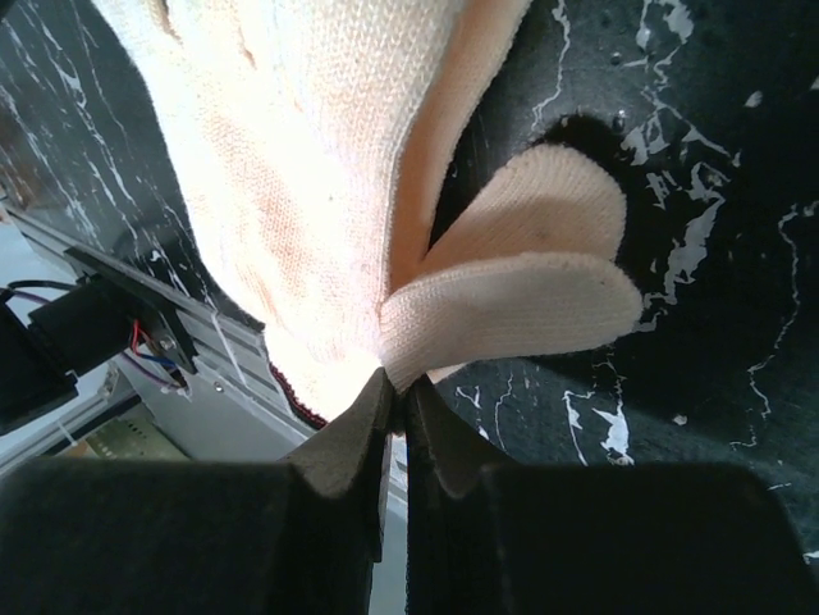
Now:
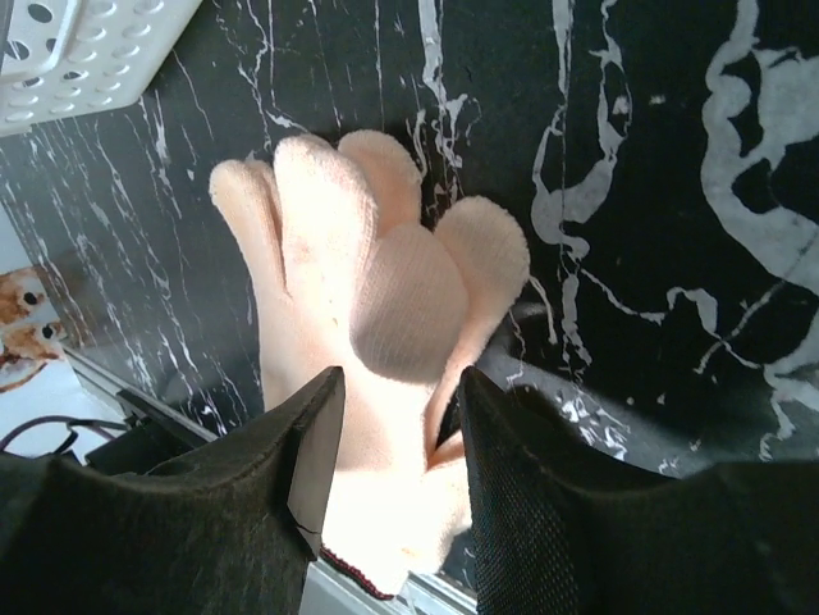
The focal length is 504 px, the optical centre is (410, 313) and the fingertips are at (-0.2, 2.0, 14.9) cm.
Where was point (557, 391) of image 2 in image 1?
[616, 113]
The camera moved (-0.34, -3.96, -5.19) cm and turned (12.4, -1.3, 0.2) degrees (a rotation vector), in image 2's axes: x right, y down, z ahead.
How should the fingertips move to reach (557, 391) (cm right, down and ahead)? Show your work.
Match in image 1: (616, 113)
Lens distortion: small
With the camera's turn undone = (616, 113) rotated by (-12.4, 1.3, -0.2) degrees = (616, 229)
Disparity in y = 229 - 391 = -162 px
Pixels from centre = 229 - 313 = -84 px
Depth = (focal length * move down - pixels from centre * move ahead) / disparity = (504 * (-3.96) - (-84) * (-5.19)) / (-162) = (-1995.84 - 435.96) / (-162) = -2431.8 / (-162) = 15.0 cm
Right of the camera = (x - centre x) * depth / focal length = (557 - 410) * 15.0 / 504 = 4.4 cm
Down from the camera = (y - centre y) * depth / focal length = (391 - 313) * 15.0 / 504 = 2.3 cm
From the fingertips = (right, down, depth) - fingertips = (4.4, 2.3, 15.0) - (-0.2, 2.0, 14.9) = (4.6, 0.3, 0.1) cm
Between the fingers? maybe
